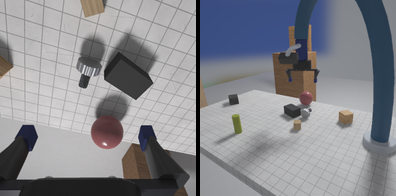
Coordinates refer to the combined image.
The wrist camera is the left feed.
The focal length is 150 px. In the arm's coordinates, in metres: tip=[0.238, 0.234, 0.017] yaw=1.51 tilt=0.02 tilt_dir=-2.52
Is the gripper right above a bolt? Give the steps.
Bolt: pixel (87, 69)
Spot straight below the gripper: (94, 73)
Gap right in the picture ≈ -0.010 m
Gap up in the picture ≈ 0.008 m
Picture right, in the arm's axes = (cos(yaw), sin(yaw)) = (cos(1.51), sin(1.51)) = (0.061, 0.998)
Picture up, in the arm's axes = (-sin(yaw), cos(yaw)) = (-0.998, 0.061)
Move = gap right × picture right + gap up × picture up = -0.010 × (0.061, 0.998) + 0.008 × (-0.998, 0.061) = (-0.009, -0.009) m
Target = tip + move = (0.238, 0.234) + (-0.009, -0.009) = (0.229, 0.225) m
Length of the move = √((-0.009)² + (-0.009)²) = 0.013 m
Lined up (within 0.02 m)? 0.013 < 0.02, so yes
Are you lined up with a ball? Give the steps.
Ball: pixel (107, 132)
Spot straight below the gripper: (94, 73)
Gap right in the picture ≈ 0.022 m
Gap up in the picture ≈ -0.106 m
Picture right, in the arm's axes = (cos(yaw), sin(yaw)) = (cos(1.51), sin(1.51)) = (0.061, 0.998)
Picture up, in the arm's axes = (-sin(yaw), cos(yaw)) = (-0.998, 0.061)
Move = gap right × picture right + gap up × picture up = 0.022 × (0.061, 0.998) + (-0.106) × (-0.998, 0.061) = (0.107, 0.015) m
Target = tip + move = (0.238, 0.234) + (0.107, 0.015) = (0.345, 0.249) m
Length of the move = √(0.107² + 0.015²) = 0.108 m
Lined up (within 0.02 m)? 0.108 ≥ 0.02, so no
